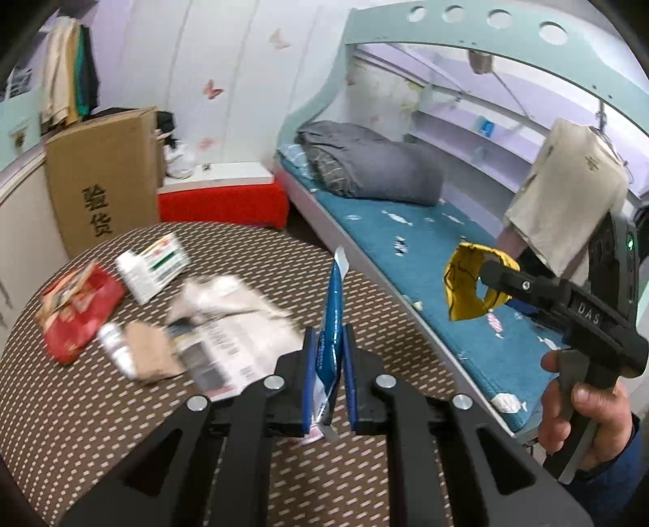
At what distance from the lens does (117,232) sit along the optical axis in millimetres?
730

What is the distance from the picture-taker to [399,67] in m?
1.411

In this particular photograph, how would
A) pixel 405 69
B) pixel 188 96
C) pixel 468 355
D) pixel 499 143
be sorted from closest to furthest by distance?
pixel 468 355
pixel 188 96
pixel 499 143
pixel 405 69

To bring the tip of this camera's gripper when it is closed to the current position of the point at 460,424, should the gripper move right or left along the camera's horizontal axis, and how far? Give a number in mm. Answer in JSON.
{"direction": "right", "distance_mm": 38}

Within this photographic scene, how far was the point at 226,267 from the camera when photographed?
301 millimetres

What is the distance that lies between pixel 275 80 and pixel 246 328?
161.0cm

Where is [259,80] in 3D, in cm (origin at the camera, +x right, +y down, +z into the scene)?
(-41.4, -116.8, 116.7)

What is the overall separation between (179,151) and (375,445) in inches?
57.82

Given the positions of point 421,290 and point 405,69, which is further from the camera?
point 405,69

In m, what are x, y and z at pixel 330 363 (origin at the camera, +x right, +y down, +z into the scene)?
(0.002, 0.040, 0.101)

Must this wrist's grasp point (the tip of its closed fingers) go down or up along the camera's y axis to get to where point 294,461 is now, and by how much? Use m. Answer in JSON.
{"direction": "down", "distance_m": 0.117}

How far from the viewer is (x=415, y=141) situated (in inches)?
75.56

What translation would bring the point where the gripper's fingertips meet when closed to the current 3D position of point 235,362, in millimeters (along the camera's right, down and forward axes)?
(-79, 45, 65)

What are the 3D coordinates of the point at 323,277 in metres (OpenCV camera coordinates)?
(-0.005, 0.009, 0.329)

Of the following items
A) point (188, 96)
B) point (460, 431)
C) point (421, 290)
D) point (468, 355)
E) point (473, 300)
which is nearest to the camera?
point (460, 431)

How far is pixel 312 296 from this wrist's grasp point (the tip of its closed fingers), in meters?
0.169

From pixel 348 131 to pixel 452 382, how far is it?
5.306 feet

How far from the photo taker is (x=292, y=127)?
1.478 metres

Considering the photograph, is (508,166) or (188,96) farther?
(508,166)

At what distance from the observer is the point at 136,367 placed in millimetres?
152

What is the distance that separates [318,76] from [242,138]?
66.6 cm

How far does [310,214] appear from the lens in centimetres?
129.2

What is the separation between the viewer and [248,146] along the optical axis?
4.762ft

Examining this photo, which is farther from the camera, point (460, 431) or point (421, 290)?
point (421, 290)

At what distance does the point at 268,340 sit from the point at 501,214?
183.0 cm

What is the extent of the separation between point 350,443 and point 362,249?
0.835 metres

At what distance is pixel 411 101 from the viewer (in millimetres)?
1713
